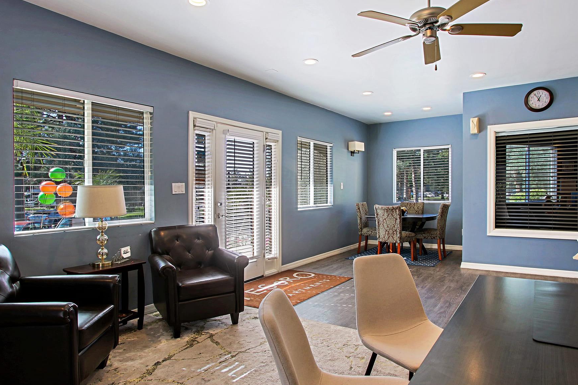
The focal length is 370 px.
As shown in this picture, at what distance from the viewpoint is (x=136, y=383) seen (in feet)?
7.94

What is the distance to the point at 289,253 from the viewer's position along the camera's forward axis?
573cm

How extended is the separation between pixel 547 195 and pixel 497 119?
1277mm

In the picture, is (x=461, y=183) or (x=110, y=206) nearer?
(x=110, y=206)

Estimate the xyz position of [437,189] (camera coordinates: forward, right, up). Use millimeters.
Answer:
(7521, 3075, 67)

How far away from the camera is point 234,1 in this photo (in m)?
2.89

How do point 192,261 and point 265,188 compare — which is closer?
point 192,261

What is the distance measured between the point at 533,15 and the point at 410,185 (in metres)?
4.99

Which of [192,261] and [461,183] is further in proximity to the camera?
[461,183]

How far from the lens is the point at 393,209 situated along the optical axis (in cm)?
604

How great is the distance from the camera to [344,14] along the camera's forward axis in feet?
10.1

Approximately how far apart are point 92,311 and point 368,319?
1747 millimetres

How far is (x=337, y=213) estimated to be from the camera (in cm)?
702

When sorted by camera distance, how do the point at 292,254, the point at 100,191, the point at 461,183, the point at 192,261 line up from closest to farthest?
the point at 100,191, the point at 192,261, the point at 292,254, the point at 461,183

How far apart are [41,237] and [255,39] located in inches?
99.0

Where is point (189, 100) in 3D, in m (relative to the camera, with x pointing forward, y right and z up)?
(4.19, -1.09, 1.02)

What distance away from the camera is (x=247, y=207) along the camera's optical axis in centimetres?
490

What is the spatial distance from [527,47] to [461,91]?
1744mm

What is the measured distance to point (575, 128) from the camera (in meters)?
4.80

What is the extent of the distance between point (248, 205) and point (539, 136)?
415 cm

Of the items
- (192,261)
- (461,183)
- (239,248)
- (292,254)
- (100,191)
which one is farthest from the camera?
(461,183)

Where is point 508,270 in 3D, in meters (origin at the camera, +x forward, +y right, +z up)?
(5.15, 3.13, -1.11)

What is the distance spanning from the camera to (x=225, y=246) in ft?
15.1
